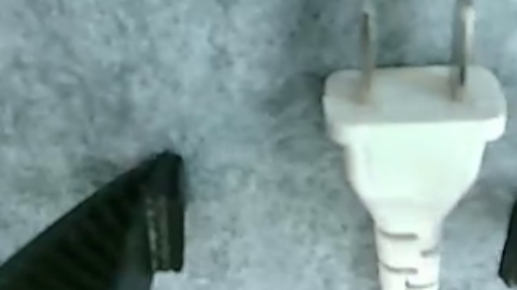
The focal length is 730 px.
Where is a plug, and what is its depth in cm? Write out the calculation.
Pixel: (414, 128)
Opposite edges: (346, 170), (505, 116)
Apparent span = sqrt((505 - 346)^2 + (170 - 116)^2) = 168 px
Real span: about 2.4 cm
Distance from the camera = focal length * real span / apparent span = 730 * 2.4 / 168 = 10.4 cm
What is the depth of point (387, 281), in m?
0.125
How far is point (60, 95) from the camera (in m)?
0.116
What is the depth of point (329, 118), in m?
0.109
